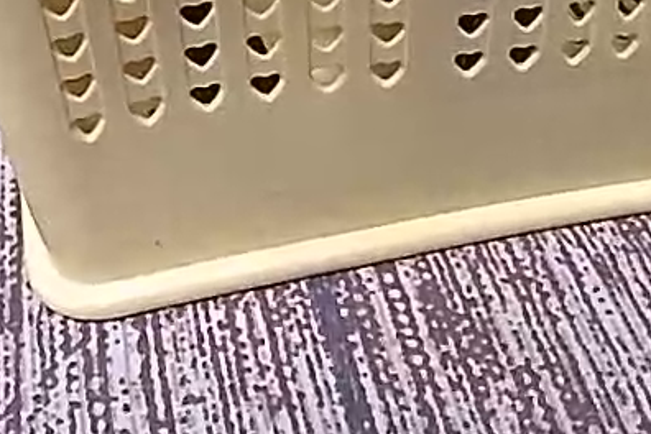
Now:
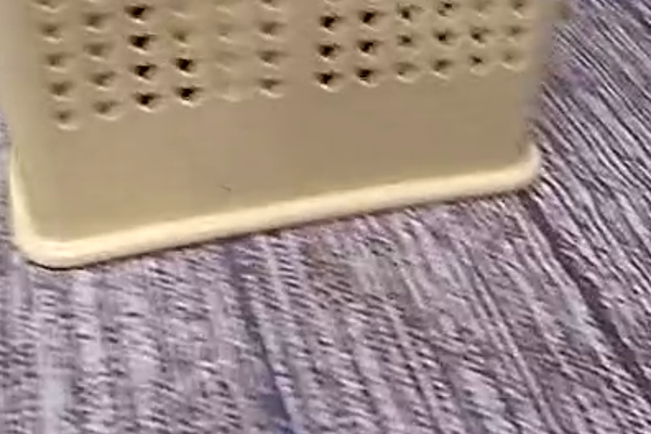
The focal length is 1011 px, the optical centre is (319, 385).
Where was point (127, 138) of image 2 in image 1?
[178, 149]
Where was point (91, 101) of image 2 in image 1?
[123, 99]
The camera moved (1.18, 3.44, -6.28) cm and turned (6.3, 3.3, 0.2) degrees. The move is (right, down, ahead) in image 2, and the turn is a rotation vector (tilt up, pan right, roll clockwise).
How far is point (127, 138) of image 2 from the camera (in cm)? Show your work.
Same point in image 1: (178, 149)
Lens distortion: too large to triangulate
Depth ≈ 21.1 cm
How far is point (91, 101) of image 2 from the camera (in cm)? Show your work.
Same point in image 1: (123, 99)
Lens distortion: too large to triangulate
Depth ≈ 20.2 cm
